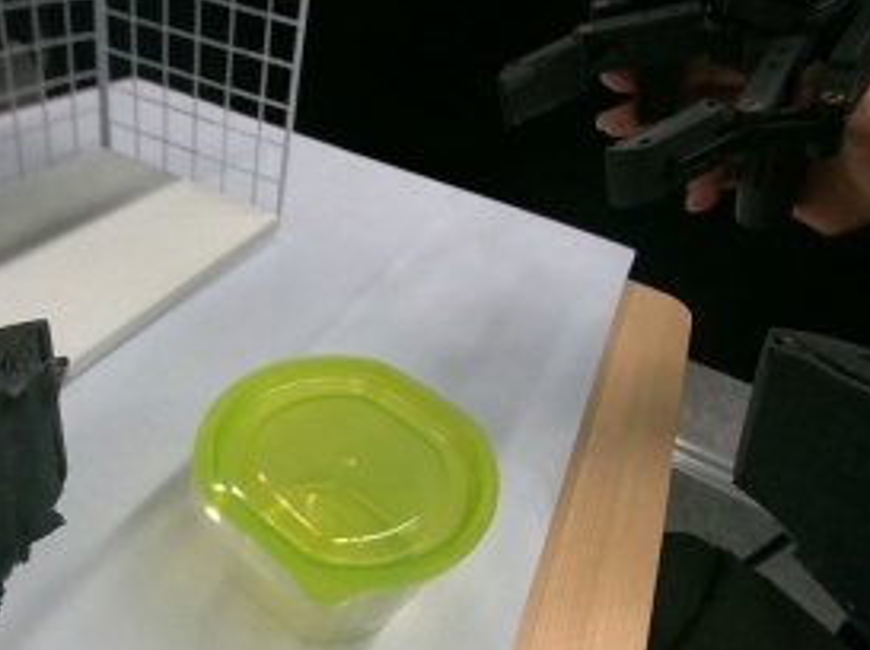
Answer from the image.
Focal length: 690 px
[INFO] width of the green lid at (345, 473) in scene: 9.9 centimetres
[INFO] the green lid at (345, 473) camera distance: 25.1 centimetres
